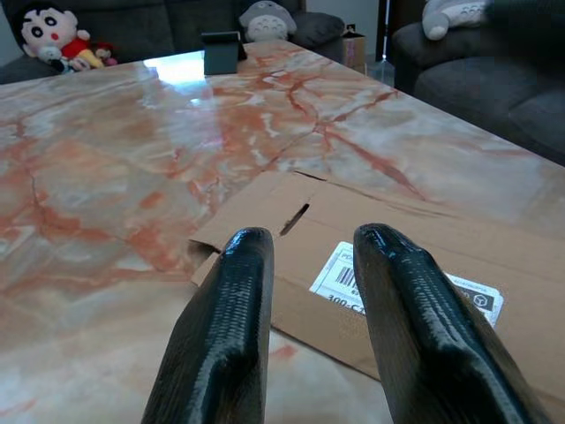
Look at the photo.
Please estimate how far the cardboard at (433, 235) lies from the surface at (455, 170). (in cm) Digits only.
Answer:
11.3
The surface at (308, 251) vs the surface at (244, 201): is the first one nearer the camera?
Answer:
yes
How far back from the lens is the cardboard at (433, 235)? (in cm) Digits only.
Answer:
24.2
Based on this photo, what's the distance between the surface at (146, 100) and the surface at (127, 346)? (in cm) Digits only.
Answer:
45.9
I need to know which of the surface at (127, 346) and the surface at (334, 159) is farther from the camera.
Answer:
surface at (334, 159)
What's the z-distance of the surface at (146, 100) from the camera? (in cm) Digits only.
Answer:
56.4
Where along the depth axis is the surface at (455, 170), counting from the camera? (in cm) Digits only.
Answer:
32.4
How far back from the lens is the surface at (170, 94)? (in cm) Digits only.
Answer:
57.9
